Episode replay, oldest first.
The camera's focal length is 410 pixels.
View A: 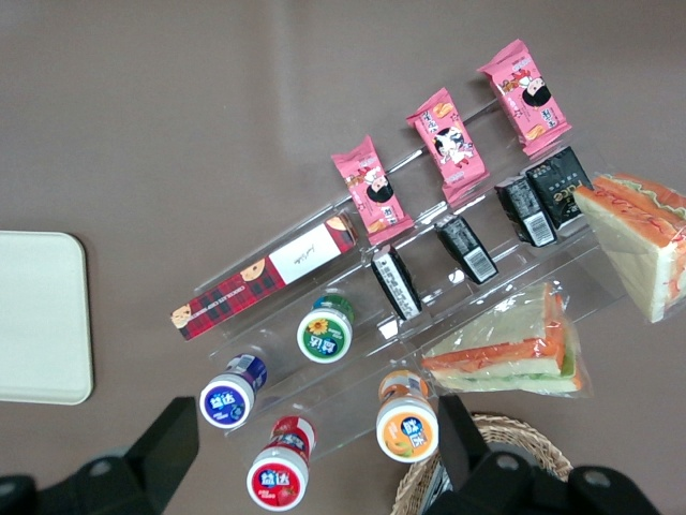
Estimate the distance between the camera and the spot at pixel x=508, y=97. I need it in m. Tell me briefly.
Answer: The spot at pixel x=508, y=97 sits about 0.47 metres away.
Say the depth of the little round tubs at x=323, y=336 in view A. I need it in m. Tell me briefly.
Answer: 0.42 metres or so.
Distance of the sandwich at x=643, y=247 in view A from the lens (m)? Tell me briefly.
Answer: Close to 0.32 metres.
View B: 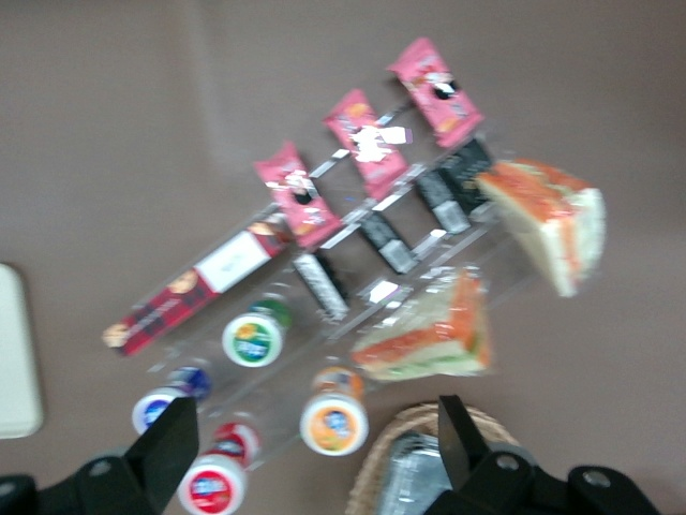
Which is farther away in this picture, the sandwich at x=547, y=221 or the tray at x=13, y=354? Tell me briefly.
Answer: That would be the tray.
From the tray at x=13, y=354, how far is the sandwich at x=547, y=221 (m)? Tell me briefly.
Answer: Roughly 0.73 metres.
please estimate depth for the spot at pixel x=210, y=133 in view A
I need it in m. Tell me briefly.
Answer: 0.57 metres, roughly.
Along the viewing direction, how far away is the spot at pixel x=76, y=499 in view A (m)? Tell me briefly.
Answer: Depth: 0.09 metres.
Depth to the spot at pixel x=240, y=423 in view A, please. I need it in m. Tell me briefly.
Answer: 0.44 metres.
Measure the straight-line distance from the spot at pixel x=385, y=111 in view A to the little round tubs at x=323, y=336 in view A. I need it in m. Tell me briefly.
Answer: About 0.31 metres.
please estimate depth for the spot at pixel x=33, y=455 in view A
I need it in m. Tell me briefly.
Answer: Approximately 0.66 metres.
